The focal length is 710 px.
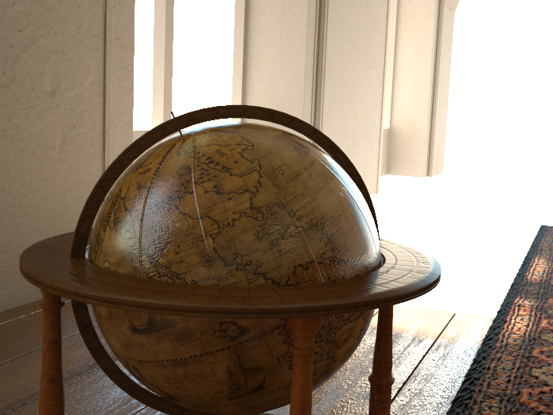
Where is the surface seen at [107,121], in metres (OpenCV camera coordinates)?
(-1.33, -0.68, 5.68)

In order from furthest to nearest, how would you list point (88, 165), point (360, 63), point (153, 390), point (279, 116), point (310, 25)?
point (360, 63) > point (310, 25) > point (88, 165) > point (279, 116) > point (153, 390)

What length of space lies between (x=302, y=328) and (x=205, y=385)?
1.24 feet

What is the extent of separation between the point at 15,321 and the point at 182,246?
3251 millimetres

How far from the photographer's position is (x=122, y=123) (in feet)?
19.8

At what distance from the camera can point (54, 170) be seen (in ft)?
17.1

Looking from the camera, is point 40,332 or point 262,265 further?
point 40,332

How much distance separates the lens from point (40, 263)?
1.99 metres

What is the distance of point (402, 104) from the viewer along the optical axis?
55.6 feet

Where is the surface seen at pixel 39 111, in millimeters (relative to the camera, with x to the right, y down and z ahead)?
(-1640, -669, 5025)

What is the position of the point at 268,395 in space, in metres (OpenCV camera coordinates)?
(-0.02, 0.52, 1.98)

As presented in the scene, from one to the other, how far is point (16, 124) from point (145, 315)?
11.1 ft

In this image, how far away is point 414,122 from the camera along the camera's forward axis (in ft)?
55.4

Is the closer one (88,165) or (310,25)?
(88,165)

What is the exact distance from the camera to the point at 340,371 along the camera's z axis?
3944 millimetres

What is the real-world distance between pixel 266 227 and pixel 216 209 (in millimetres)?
139

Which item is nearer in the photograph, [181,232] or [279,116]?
[181,232]

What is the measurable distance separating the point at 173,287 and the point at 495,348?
10.2 feet

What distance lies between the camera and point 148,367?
1.96 metres

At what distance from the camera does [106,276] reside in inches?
73.1

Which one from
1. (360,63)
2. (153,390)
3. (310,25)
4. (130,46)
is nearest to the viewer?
(153,390)

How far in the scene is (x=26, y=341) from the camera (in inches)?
170

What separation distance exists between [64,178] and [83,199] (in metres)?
0.27
